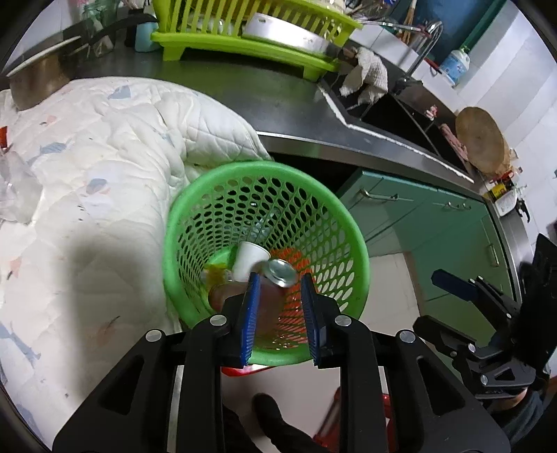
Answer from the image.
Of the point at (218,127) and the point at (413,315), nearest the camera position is the point at (218,127).
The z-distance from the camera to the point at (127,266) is 4.9 in.
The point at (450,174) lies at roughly 19.3 in from the camera.
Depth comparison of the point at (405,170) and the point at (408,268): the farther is the point at (408,268).
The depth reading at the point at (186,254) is 11.0 in.
